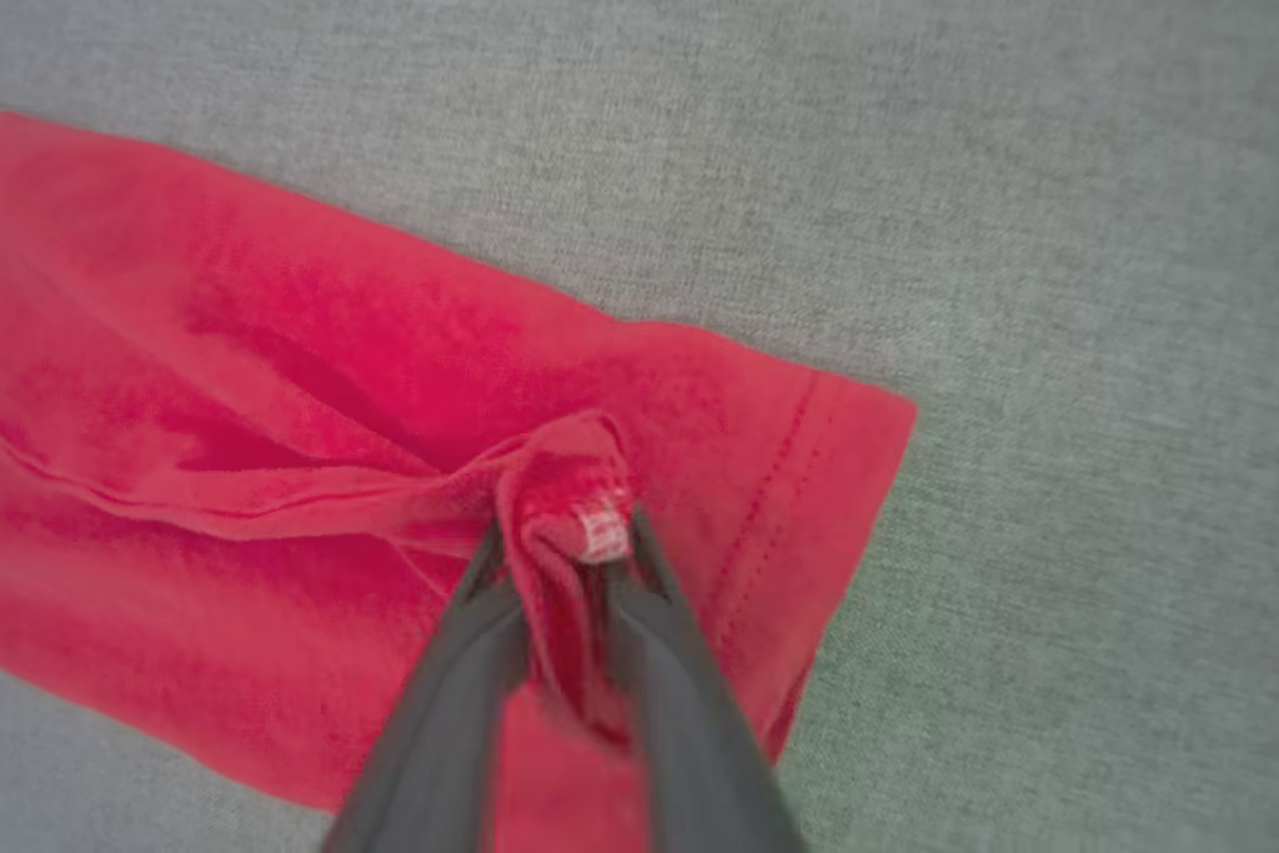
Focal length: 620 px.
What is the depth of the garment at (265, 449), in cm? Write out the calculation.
True size ≈ 12.5 cm
Edges: (167, 741), (345, 214)
Size in pixels = sqrt((345 - 167)^2 + (741 - 214)^2) = 556 px
Distance = focal length * true size / size in pixels = 620 * 12.5 / 556 = 13.9 cm
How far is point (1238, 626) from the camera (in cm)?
10.1
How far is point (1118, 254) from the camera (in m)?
0.108
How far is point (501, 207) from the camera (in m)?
0.132
